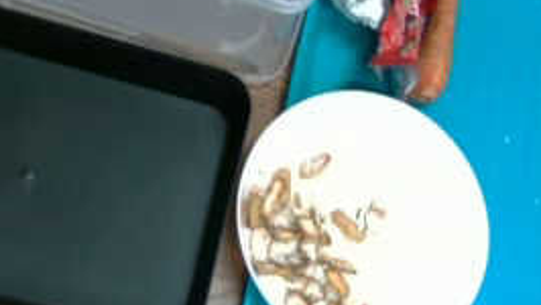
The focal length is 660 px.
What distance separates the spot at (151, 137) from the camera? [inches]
~18.4 inches
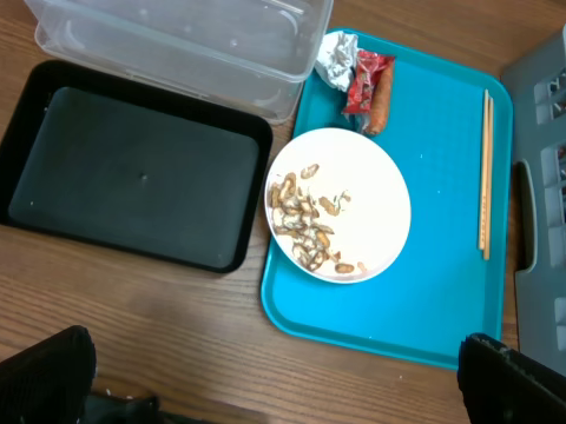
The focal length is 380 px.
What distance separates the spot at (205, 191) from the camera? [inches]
~17.7 inches
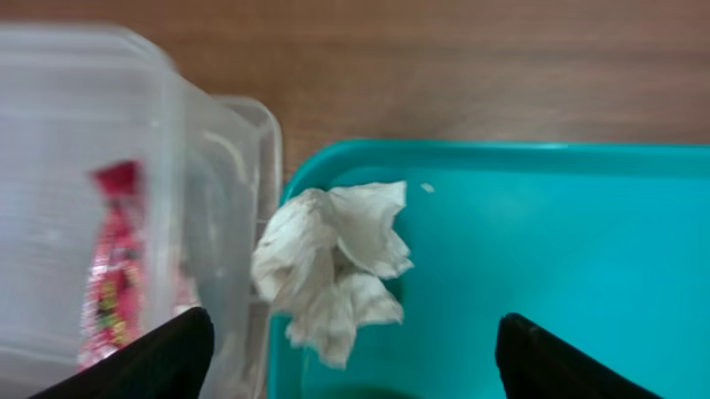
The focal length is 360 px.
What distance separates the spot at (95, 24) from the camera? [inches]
~9.5 inches
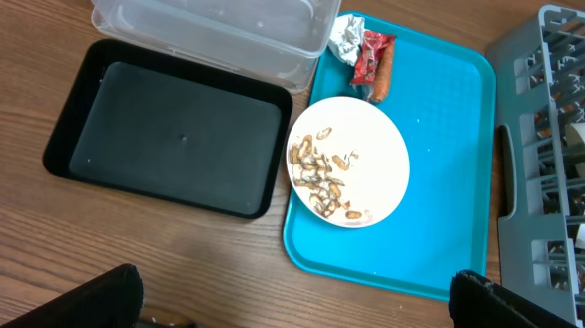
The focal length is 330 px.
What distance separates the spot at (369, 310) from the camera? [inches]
~17.1 inches
